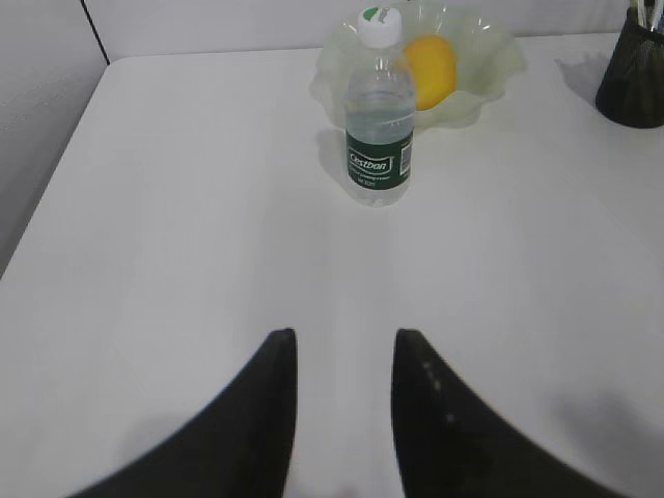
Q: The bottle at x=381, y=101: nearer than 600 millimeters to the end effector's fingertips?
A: yes
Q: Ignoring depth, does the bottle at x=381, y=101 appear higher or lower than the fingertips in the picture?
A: higher
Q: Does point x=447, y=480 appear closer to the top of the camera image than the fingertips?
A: no
